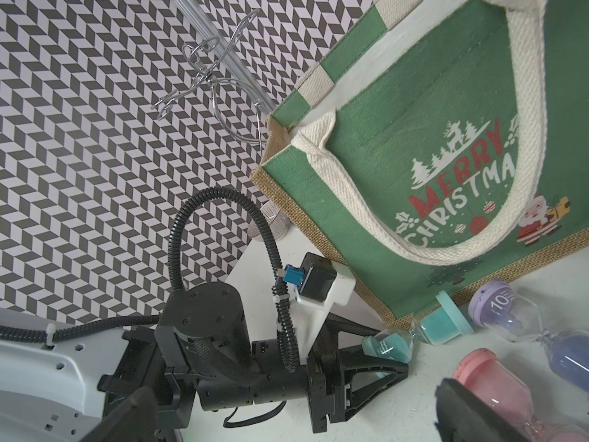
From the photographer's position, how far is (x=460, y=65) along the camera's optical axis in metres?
0.171

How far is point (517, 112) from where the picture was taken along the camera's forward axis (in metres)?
0.195

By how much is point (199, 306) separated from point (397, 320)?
0.230 meters

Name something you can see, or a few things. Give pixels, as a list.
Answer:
- white rope handle [529, 112]

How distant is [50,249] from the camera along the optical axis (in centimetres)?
55.3

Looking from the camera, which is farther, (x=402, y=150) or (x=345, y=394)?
(x=345, y=394)

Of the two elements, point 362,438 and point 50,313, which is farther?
point 50,313

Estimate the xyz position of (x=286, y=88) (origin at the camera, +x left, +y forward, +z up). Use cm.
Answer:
(2.4, 75.5, 32.4)

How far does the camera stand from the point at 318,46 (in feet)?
2.028

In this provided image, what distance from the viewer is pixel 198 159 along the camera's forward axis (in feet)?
2.464

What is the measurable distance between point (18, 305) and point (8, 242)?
0.124 meters

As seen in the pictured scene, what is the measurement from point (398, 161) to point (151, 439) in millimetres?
197

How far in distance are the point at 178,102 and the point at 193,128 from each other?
2.66 inches

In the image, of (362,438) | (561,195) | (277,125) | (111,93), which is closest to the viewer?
(561,195)

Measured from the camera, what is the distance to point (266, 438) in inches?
13.40

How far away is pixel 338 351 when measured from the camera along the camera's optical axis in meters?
0.262

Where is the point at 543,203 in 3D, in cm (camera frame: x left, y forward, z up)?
(-20.1, 24.2, 1.3)

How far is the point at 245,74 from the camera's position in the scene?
2.586 feet
